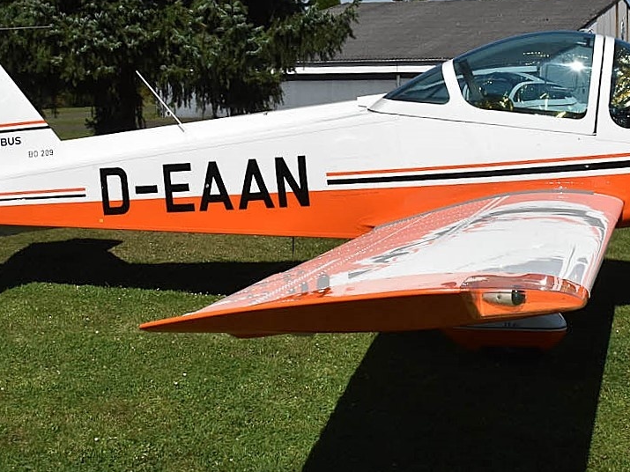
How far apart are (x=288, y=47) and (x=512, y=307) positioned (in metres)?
11.0

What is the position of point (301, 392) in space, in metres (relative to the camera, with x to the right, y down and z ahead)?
(-0.07, 0.95, 4.61)

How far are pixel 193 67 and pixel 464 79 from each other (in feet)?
24.7

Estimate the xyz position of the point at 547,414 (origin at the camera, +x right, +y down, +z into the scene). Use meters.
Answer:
(1.32, 1.01, 4.15)

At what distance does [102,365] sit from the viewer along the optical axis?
5227 mm

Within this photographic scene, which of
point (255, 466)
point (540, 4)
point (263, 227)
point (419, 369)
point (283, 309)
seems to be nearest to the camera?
point (283, 309)

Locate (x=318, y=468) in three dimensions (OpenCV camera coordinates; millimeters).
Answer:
(27, 1154, 3760)

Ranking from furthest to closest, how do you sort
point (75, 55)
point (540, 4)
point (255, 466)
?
1. point (540, 4)
2. point (75, 55)
3. point (255, 466)

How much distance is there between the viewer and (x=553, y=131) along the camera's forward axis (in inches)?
198

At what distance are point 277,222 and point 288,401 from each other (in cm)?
169

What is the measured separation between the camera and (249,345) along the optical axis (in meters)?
5.45

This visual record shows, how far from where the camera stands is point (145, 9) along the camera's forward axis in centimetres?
1180

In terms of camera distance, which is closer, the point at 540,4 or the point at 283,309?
the point at 283,309

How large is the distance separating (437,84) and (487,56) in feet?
1.37

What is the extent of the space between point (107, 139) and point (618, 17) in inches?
1303

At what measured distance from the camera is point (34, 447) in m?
4.14

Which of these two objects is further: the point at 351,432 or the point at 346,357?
the point at 346,357

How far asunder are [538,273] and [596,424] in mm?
1789

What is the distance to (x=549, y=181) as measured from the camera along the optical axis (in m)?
5.06

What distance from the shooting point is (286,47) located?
12.8m

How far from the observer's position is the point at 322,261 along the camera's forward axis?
3518 millimetres

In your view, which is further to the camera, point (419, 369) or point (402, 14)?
point (402, 14)

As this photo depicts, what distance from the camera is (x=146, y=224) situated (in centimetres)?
612
